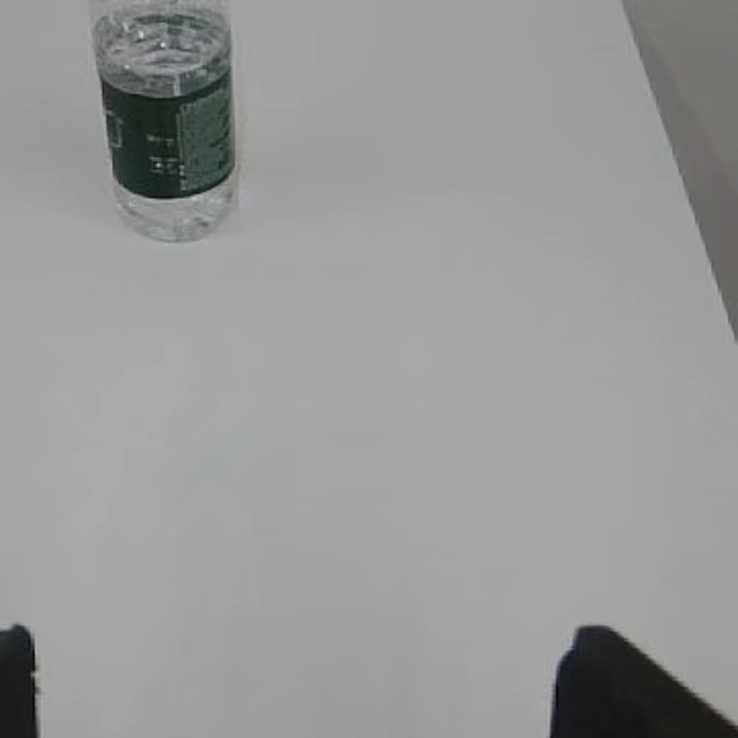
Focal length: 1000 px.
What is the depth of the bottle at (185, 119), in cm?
44.2
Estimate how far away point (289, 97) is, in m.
0.572
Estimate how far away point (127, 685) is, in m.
0.342
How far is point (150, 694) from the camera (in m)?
0.341
